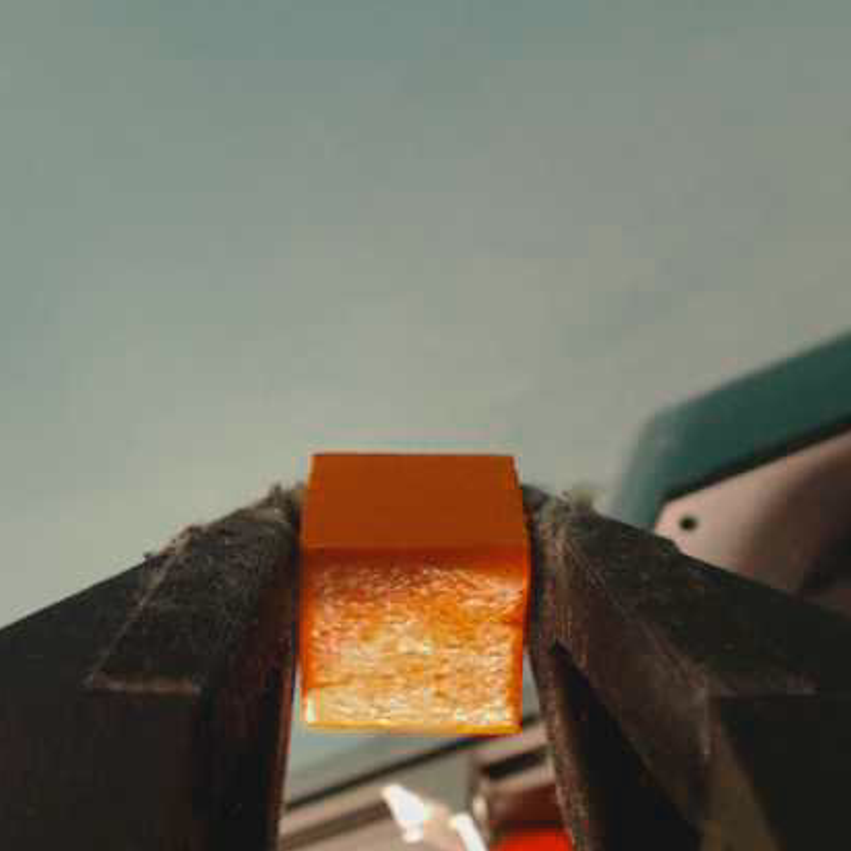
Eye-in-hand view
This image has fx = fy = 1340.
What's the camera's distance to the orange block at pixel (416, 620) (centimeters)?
13.2 centimeters
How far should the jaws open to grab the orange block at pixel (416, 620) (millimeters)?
22 millimeters
